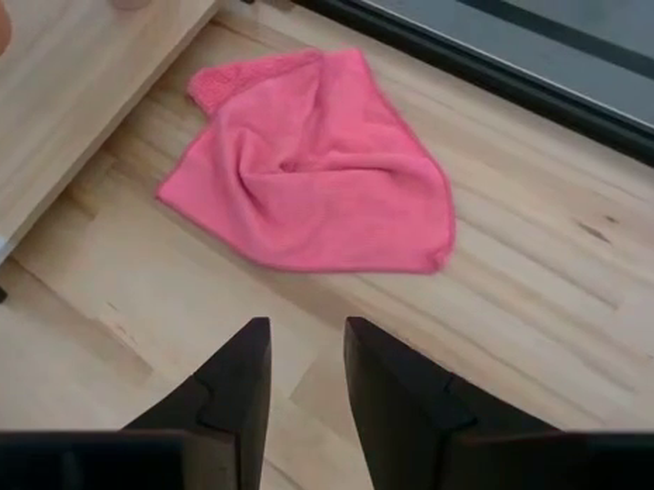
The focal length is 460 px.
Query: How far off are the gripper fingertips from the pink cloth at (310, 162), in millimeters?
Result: Straight-line range from the fingertips to the pink cloth at (310, 162): 323 millimeters.
